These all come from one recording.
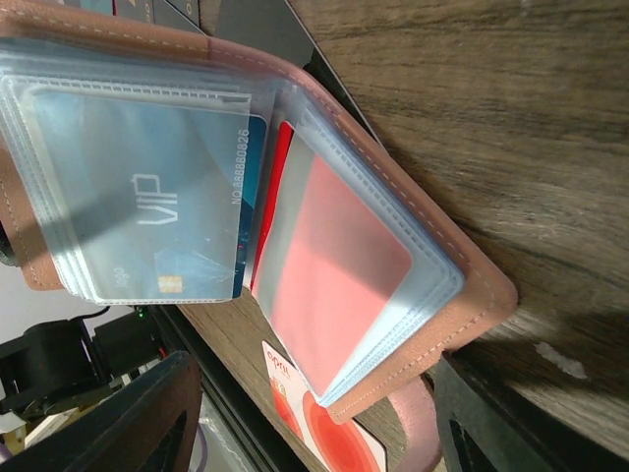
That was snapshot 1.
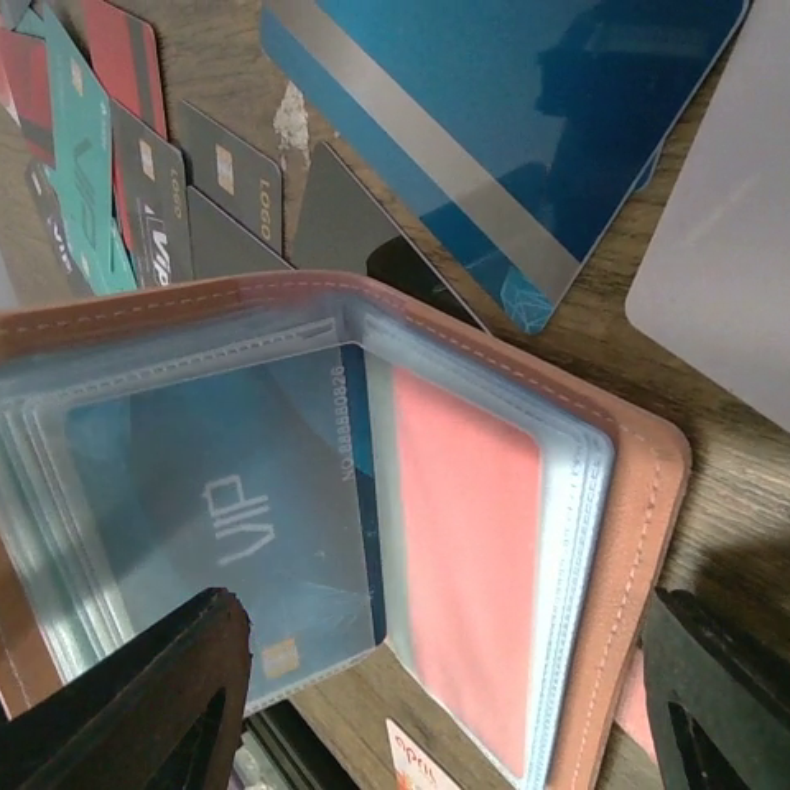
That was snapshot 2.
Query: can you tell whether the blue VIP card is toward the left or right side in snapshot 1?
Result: Left.
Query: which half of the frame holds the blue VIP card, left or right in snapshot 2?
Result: Right.
